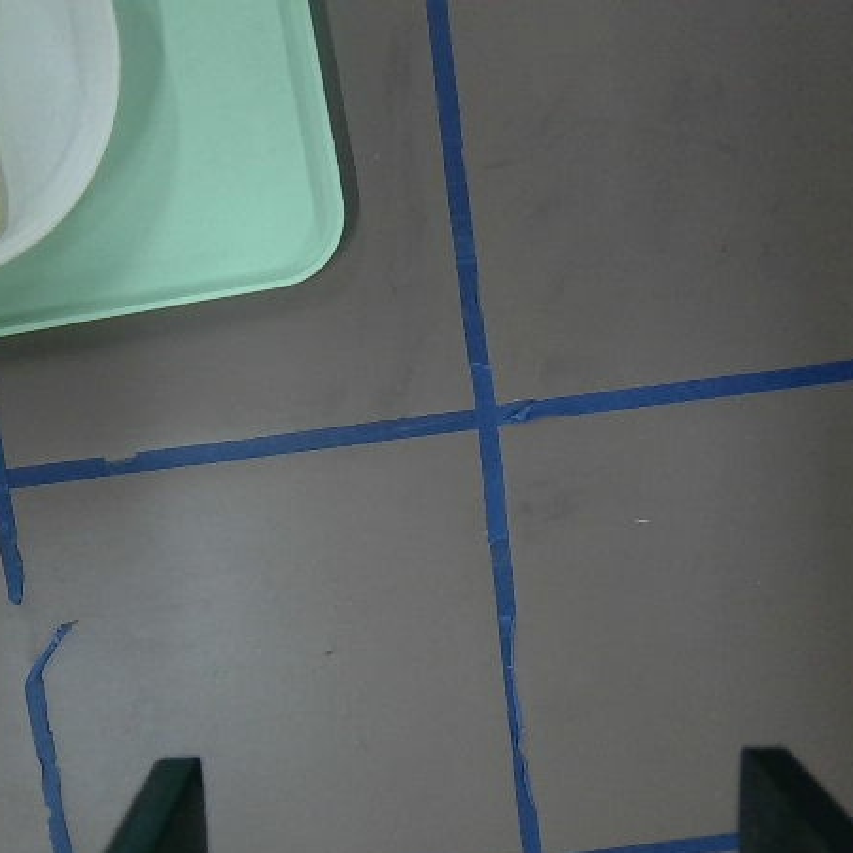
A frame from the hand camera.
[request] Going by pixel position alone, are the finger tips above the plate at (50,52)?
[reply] no
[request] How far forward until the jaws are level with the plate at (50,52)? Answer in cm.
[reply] 26.8 centimeters
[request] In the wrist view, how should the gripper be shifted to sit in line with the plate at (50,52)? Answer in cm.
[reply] 17.7 centimeters left; 21.9 centimeters up
